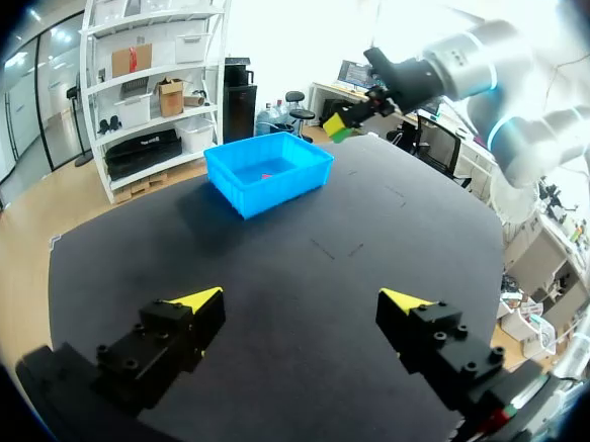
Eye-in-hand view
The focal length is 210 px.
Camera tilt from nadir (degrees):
48 deg
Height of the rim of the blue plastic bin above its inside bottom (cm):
6.7 centimetres
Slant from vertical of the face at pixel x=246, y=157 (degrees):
6 deg
